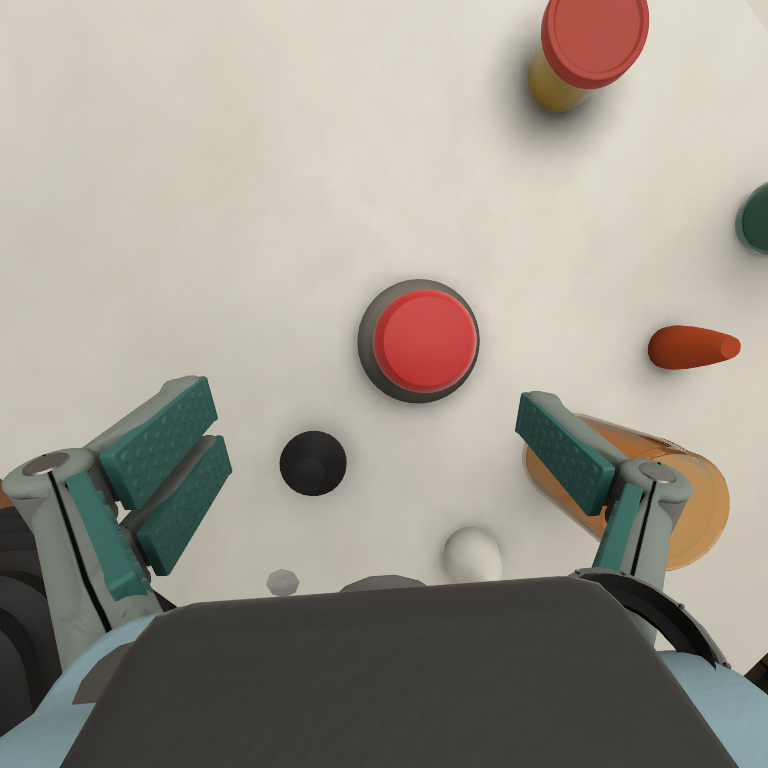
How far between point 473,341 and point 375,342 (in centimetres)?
8.1

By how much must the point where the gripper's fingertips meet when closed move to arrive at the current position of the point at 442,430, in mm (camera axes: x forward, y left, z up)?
(191, -63, -32)

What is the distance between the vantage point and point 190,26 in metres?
0.270

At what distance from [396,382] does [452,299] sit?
82 millimetres

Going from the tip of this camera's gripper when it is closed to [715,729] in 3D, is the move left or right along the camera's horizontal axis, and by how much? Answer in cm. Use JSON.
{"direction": "right", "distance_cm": 3.5}

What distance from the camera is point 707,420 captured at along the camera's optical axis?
33.9 cm

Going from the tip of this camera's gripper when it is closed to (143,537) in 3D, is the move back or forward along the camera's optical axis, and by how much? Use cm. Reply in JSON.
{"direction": "back", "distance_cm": 4.4}

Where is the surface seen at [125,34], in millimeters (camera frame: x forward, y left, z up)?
(268, 214, 289)

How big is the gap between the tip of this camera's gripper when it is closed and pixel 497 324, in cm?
22.7

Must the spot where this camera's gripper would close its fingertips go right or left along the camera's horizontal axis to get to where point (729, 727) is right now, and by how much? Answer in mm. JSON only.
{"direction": "right", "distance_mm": 37}

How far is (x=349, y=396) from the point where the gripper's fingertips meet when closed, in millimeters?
183

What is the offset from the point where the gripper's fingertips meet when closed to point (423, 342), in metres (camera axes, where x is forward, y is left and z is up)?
(0.127, -0.036, 0.047)

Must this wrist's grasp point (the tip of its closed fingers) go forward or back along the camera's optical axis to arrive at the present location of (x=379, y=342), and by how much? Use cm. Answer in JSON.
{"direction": "forward", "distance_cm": 13.1}

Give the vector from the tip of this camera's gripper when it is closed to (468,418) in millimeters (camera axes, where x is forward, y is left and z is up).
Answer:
(191, -89, -20)

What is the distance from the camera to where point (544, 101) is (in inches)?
11.25

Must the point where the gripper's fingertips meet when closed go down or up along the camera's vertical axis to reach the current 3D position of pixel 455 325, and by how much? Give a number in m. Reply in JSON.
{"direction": "up", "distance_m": 0.061}

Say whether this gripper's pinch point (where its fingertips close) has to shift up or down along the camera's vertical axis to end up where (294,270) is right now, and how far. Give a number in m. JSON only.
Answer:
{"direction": "up", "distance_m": 0.118}

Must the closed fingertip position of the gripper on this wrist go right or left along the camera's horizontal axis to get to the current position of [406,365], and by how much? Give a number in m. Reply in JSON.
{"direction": "right", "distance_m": 0.023}

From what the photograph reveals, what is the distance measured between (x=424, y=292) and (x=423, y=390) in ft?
0.263

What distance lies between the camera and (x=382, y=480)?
325mm
